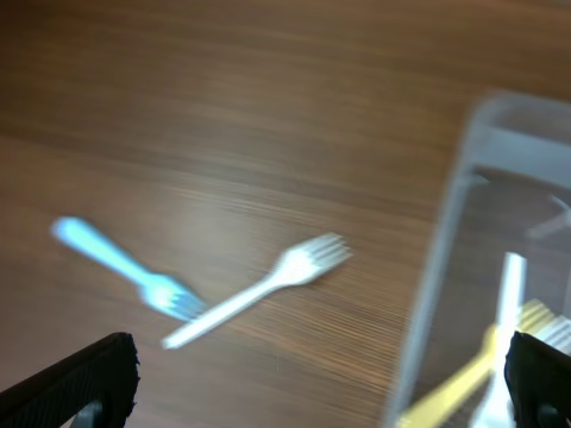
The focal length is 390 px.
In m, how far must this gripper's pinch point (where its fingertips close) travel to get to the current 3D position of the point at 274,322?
0.23

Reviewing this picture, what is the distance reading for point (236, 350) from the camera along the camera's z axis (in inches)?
12.52

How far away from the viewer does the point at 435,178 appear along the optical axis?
321 mm

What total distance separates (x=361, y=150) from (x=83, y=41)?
0.33 metres

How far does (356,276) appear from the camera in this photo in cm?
31.3

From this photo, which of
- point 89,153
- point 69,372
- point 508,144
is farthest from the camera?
point 89,153

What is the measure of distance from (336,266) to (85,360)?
252 mm

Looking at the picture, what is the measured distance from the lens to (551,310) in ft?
0.90

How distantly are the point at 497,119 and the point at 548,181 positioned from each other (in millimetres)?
101

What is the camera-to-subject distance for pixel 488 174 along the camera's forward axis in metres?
0.31

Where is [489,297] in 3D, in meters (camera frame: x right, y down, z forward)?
(0.160, 0.066, 0.287)

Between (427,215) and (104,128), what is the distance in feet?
1.05

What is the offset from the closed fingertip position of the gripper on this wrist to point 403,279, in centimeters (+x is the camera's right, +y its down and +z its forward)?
(8.7, 2.0, 21.0)

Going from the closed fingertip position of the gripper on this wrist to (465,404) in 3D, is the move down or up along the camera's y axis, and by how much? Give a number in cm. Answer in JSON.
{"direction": "down", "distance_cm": 10.8}

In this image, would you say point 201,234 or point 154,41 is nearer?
point 201,234

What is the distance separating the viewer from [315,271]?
31.9 cm

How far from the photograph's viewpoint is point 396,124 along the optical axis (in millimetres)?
340

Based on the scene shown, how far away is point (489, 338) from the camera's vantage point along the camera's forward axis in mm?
280

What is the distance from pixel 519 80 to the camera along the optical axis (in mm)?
327

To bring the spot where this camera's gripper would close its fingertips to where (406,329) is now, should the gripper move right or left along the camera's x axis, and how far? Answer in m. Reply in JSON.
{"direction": "right", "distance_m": 0.086}

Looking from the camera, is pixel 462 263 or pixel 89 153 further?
pixel 89 153

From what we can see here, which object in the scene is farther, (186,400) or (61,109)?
(61,109)

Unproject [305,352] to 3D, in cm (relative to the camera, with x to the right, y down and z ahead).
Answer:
(1.6, 11.0, 30.6)

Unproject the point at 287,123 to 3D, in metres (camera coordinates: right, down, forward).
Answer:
(0.003, -0.085, 0.362)

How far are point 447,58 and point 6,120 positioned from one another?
44.7 cm

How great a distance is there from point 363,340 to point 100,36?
41.1 centimetres

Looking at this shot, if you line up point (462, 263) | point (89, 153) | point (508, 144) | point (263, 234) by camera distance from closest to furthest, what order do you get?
1. point (508, 144)
2. point (462, 263)
3. point (263, 234)
4. point (89, 153)
